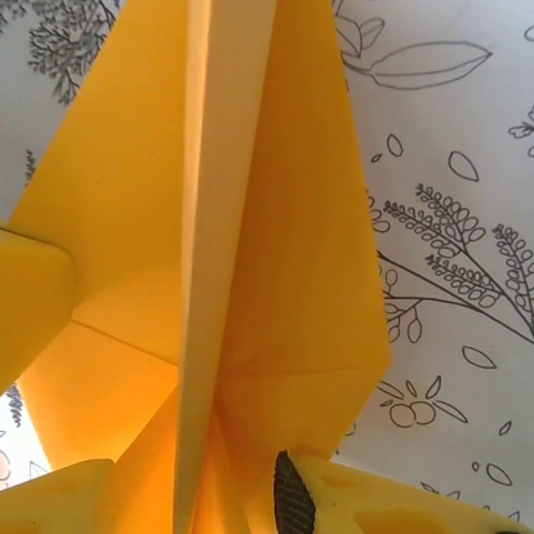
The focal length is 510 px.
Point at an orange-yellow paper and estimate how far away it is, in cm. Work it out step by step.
Location: (161, 232)
Opposite edges: (79, 292), (376, 275)
Span in pixels = sqrt((376 - 79)^2 + (292 - 275)^2) = 297 px
Physical span ≈ 5.9 cm
Depth = focal length * physical span / span in pixels = 510 * 5.9 / 297 = 10.1 cm
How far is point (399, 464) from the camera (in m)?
0.106
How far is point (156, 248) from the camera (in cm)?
10.0
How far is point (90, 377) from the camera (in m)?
0.112
